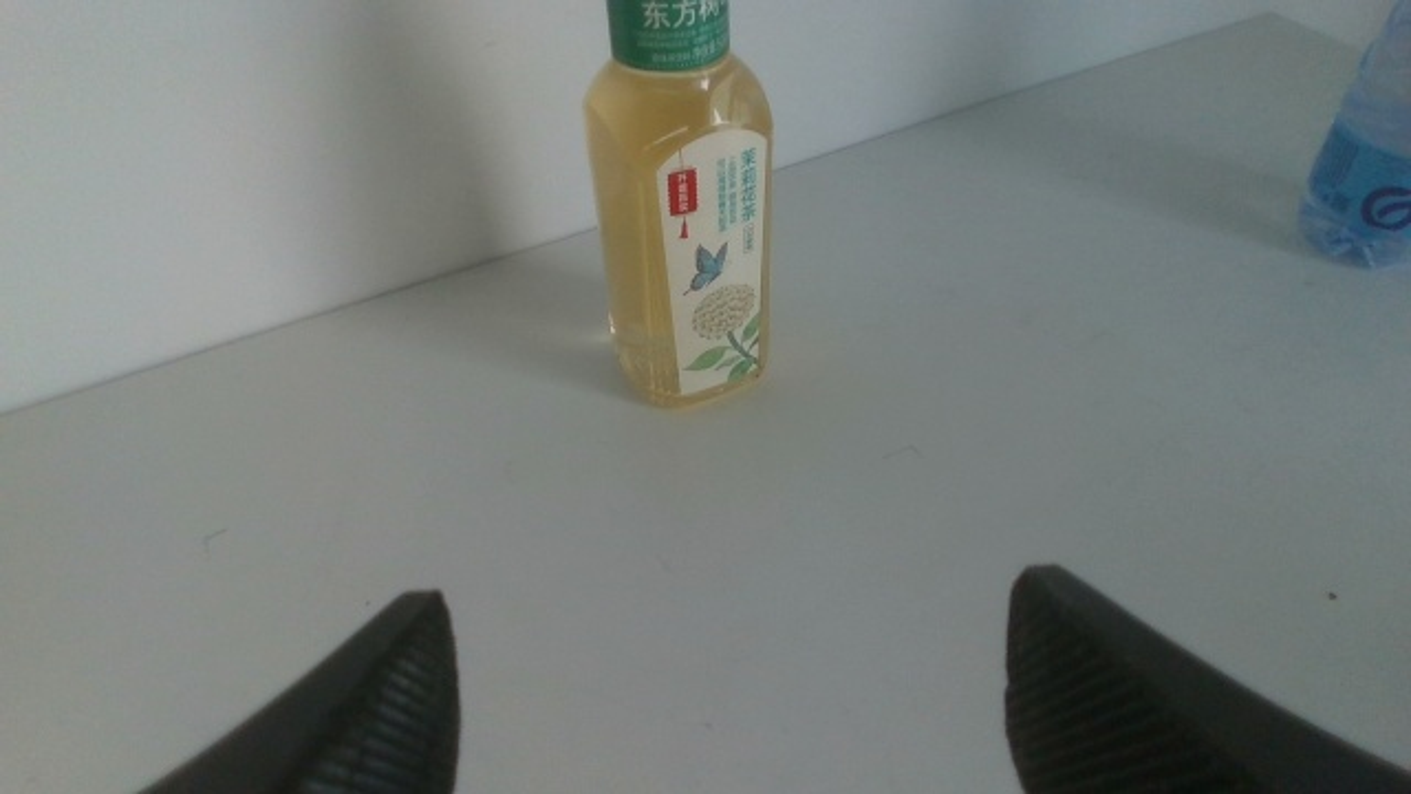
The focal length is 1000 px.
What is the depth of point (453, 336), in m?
0.468
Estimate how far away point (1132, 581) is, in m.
0.354
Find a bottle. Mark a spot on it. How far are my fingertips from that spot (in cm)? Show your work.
Where the fingertips would meet: pixel (738, 656), depth ≈ 11.9 cm
Bottle: pixel (677, 117), depth ≈ 32.7 cm
Forward = object depth - fingertip depth = 32.7 - 11.9 = 20.8 cm
Right of the fingertips ≈ -1.3 cm
Down from the fingertips ≈ -12.2 cm
Straight-line distance = √(forward² + right² + down²) = √(20.8² + (-1.3)² + (-12.2)²) = 24.1 cm
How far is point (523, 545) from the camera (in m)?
0.376
